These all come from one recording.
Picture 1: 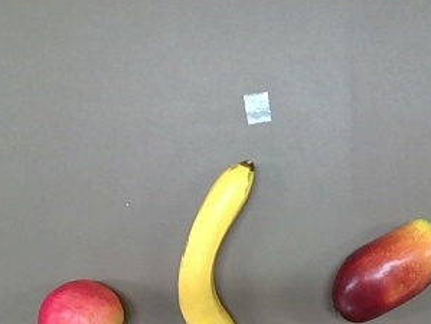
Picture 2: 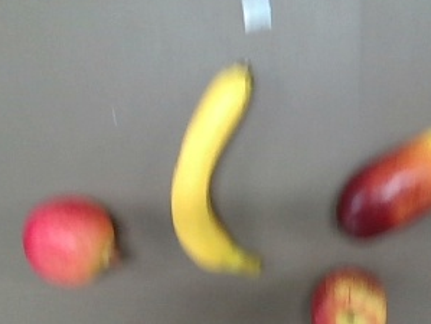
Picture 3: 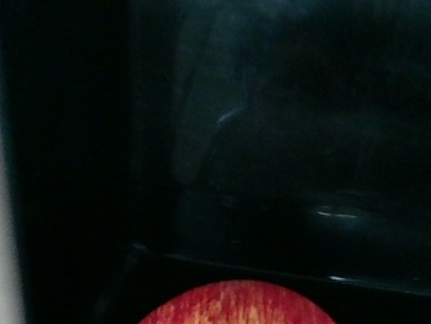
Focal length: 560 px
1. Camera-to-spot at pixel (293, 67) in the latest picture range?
It's roughly 24.0 centimetres from the lens.
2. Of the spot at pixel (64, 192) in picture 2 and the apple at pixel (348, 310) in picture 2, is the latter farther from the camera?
No
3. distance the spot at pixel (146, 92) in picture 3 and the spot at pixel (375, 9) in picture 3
~10.5 centimetres
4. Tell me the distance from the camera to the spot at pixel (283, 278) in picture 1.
The spot at pixel (283, 278) in picture 1 sits about 55.6 centimetres away.
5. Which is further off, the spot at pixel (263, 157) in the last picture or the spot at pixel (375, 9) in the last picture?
The spot at pixel (263, 157) in the last picture.
